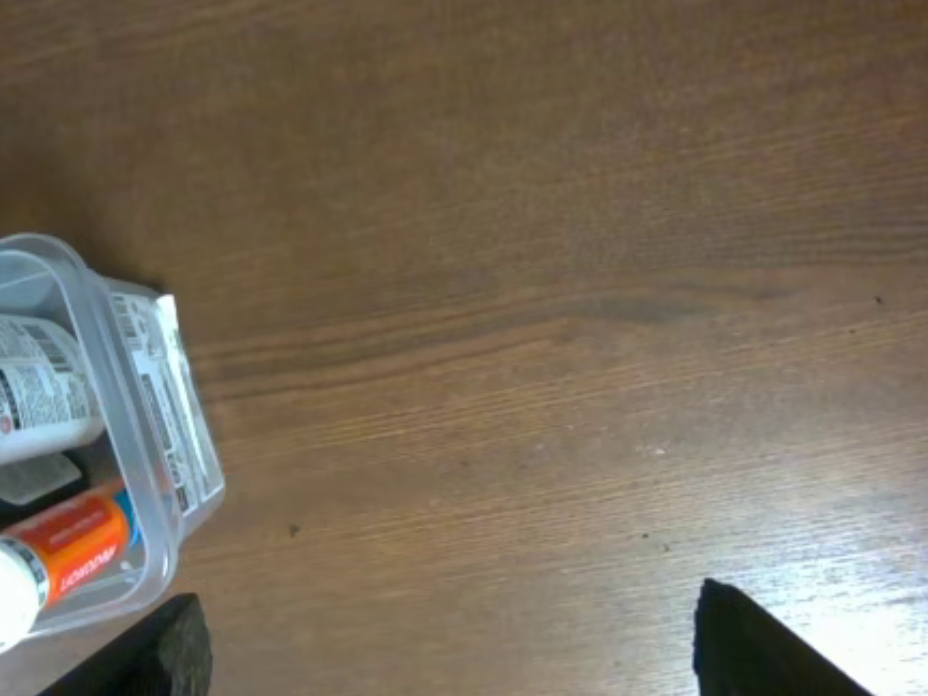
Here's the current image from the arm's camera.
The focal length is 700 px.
1. How much further along its pointing direction must the tool tip go to reach the level of the container at pixel (140, 392)?
Around 0.16 metres forward.
2. In the photo, does the container at pixel (140, 392) appear to the left of the hand?
yes
